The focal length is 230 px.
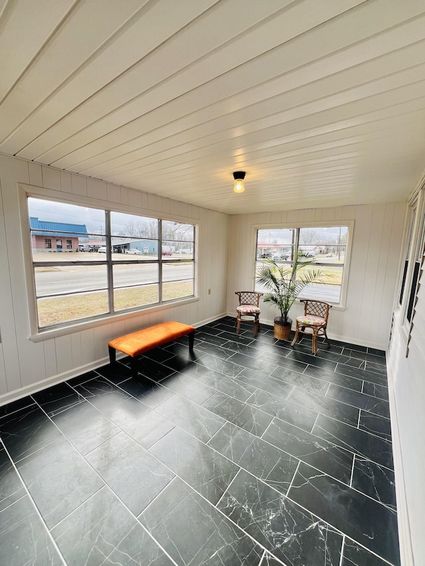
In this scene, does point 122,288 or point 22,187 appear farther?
point 122,288

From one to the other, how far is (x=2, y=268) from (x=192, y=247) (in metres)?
2.74

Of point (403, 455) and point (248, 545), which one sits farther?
point (403, 455)

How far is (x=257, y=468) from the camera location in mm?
1655

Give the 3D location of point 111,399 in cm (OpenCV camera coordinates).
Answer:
(-103, 120, 235)

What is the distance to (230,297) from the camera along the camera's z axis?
535 centimetres

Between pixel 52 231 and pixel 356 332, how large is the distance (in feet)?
15.3

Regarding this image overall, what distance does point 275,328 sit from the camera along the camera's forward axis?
4.14m

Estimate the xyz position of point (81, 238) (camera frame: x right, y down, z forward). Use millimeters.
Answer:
(-1565, -531, 2730)

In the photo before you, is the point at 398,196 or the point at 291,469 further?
the point at 398,196

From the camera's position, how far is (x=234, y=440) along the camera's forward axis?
6.20 feet

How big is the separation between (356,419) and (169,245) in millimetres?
3314

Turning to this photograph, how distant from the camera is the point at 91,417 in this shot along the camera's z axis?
209cm

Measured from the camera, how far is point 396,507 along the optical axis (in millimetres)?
1423

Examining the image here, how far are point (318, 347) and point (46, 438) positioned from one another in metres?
3.66

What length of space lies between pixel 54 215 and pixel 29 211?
223 mm

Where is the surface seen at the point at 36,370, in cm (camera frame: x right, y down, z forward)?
(-187, 93, 244)

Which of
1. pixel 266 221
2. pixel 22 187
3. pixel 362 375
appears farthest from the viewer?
pixel 266 221

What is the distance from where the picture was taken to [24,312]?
7.55 feet

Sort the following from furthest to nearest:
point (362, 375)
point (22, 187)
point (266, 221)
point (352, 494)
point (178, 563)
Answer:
1. point (266, 221)
2. point (362, 375)
3. point (22, 187)
4. point (352, 494)
5. point (178, 563)

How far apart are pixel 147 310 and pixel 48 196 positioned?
189cm

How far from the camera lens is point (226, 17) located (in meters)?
0.76

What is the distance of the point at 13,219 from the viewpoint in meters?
2.16
